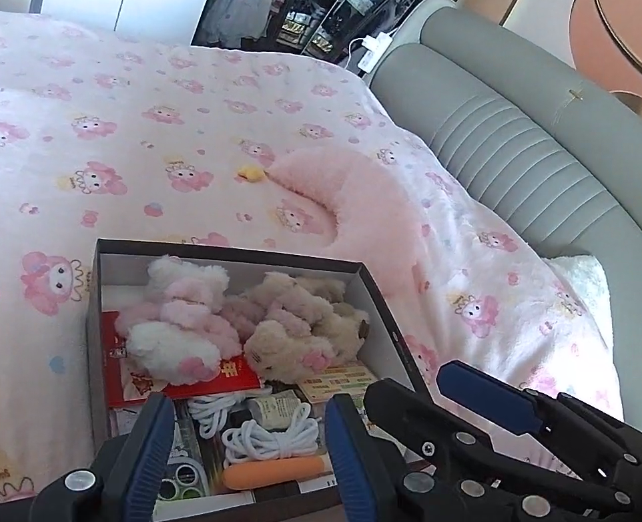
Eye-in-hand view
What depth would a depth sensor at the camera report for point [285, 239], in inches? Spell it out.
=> Twenty-four inches
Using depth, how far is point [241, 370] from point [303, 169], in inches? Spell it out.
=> Eighteen inches
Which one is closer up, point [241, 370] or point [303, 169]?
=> Point [241, 370]
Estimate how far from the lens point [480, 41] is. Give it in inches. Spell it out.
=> Forty-five inches
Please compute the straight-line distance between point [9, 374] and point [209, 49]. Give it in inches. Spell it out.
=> Forty-six inches
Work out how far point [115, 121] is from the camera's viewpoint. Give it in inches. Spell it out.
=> Twenty-five inches
